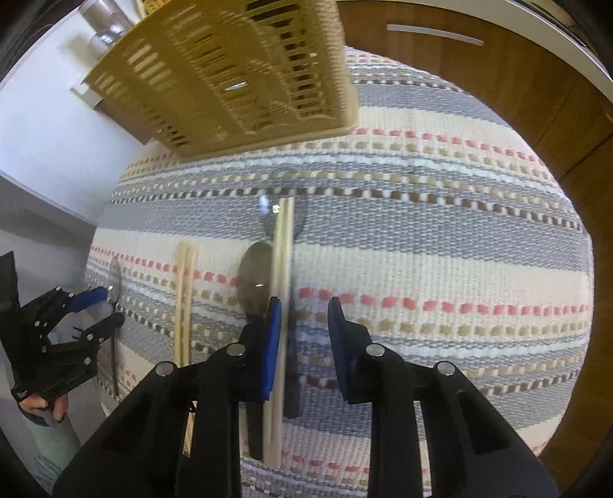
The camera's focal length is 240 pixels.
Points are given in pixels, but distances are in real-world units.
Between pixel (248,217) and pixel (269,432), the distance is 16.1 cm.
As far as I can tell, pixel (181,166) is 21.2 cm from the camera.
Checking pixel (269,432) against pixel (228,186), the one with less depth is pixel (269,432).
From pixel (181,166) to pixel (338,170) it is 16.5 cm.
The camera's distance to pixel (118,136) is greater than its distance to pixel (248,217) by 24.1 cm.
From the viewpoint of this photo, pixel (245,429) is 13.3 cm away.
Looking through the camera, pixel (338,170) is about 16.2 cm away.
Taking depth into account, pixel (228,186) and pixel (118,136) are 53.5 cm apart.
